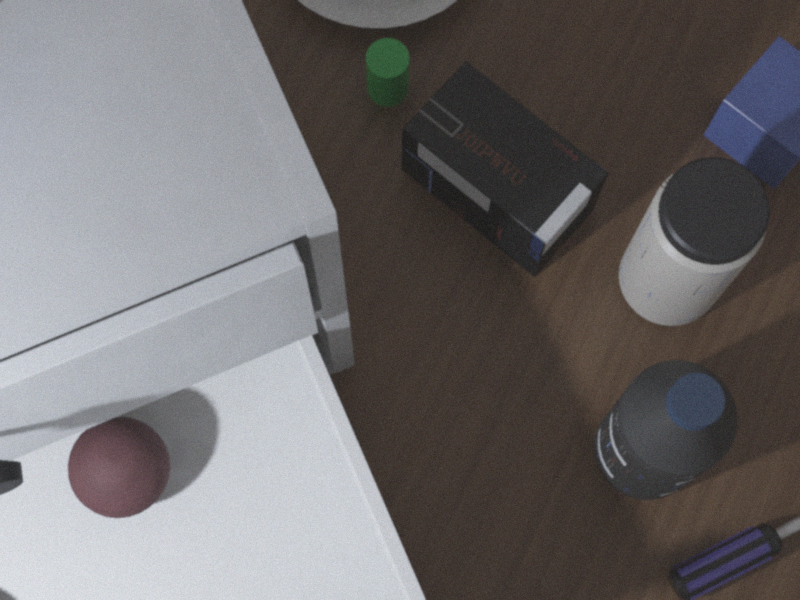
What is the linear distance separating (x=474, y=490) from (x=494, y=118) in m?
0.244

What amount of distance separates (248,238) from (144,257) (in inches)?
1.87

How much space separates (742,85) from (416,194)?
23.2 centimetres

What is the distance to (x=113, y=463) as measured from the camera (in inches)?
32.85

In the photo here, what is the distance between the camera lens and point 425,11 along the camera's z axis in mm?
982

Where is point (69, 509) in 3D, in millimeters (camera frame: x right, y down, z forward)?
(-212, 134, 890)

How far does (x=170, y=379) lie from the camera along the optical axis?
73.2cm

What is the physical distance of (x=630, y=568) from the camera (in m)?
0.898

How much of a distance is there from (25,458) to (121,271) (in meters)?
0.319

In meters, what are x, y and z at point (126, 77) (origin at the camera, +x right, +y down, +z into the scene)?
(-0.128, -0.104, 0.650)

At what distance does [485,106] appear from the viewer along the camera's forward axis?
90.4 centimetres

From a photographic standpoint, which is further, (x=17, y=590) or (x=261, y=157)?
(x=17, y=590)

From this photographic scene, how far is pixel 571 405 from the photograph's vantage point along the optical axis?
927 millimetres

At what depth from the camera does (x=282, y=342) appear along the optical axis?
2.484 feet

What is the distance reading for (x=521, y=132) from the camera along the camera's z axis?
2.949 ft

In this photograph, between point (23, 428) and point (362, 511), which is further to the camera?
point (362, 511)

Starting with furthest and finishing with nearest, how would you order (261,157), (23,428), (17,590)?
(17,590) > (23,428) > (261,157)
